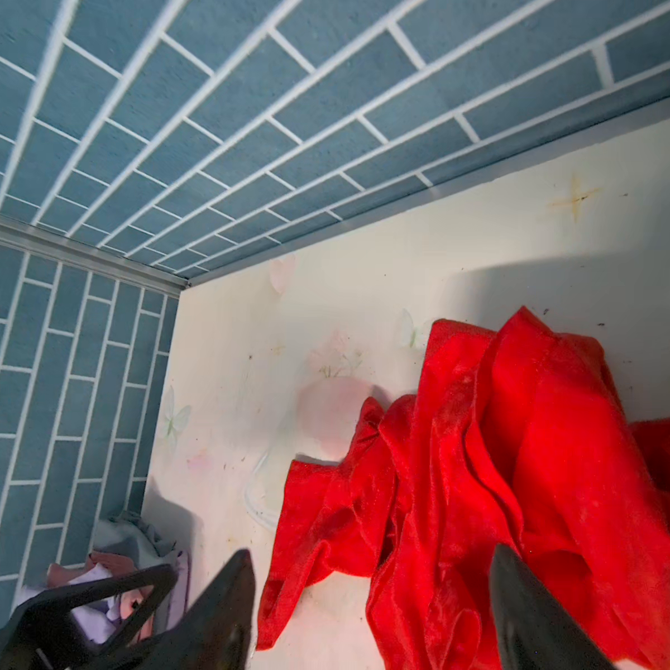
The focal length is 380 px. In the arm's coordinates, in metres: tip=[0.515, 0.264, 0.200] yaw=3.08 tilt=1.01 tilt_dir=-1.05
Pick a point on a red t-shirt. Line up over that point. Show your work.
Red t-shirt: pixel (517, 464)
Going straight down, the gripper lands at: (521, 523)
Offset right in the picture ≈ 0.003 m
Offset up in the picture ≈ 0.025 m
Picture right, in the arm's axes = (cos(yaw), sin(yaw)) = (cos(3.08), sin(3.08)) = (-0.998, 0.062)
Picture up, in the arm's axes = (-sin(yaw), cos(yaw)) = (-0.062, -0.998)
Move = offset right * picture right + offset up * picture up = 0.003 * (-0.998, 0.062) + 0.025 * (-0.062, -0.998) = (-0.005, -0.025) m
New position = tip + move = (0.515, 0.264) + (-0.005, -0.025) = (0.510, 0.239) m
Length of the move = sqrt((-0.005)^2 + (-0.025)^2) = 0.025 m
Lined up already (within 0.02 m)? 0.025 >= 0.02, so no
